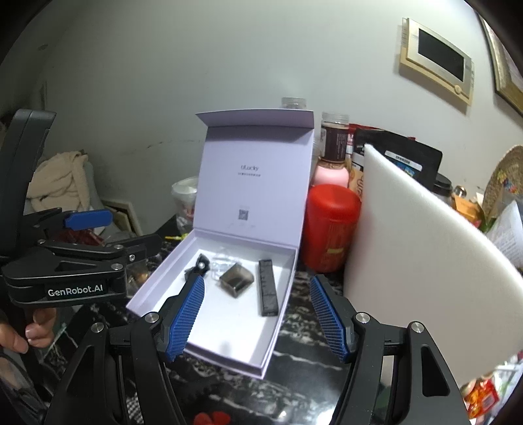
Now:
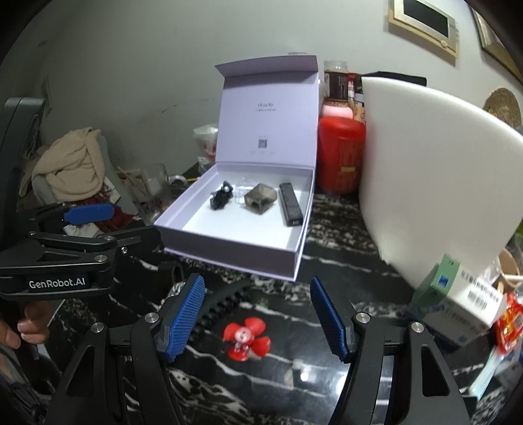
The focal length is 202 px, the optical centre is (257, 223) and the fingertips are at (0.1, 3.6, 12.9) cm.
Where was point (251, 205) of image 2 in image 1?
[227, 286]
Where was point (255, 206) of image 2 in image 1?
[230, 288]
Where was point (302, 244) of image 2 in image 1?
[274, 339]
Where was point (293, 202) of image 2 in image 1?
[270, 288]
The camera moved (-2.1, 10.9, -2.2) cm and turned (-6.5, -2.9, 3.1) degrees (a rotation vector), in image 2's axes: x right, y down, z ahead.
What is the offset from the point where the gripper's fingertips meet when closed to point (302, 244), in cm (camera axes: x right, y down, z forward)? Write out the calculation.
Match in image 1: (274, 339)
Lens distortion: too large to triangulate
Depth ≈ 30.3 cm
Right of the camera = (x − centre x) × depth / focal length = (302 − 257) × 30.3 / 202 = 6.8 cm
Down from the camera = (y − centre y) × depth / focal length = (244 − 223) × 30.3 / 202 = 3.2 cm
Offset = (right, down, depth) − fingertips = (6.8, 3.2, 30.3) − (0.1, 3.6, 12.9) = (6.7, -0.4, 17.4) cm
Between the fingers? no
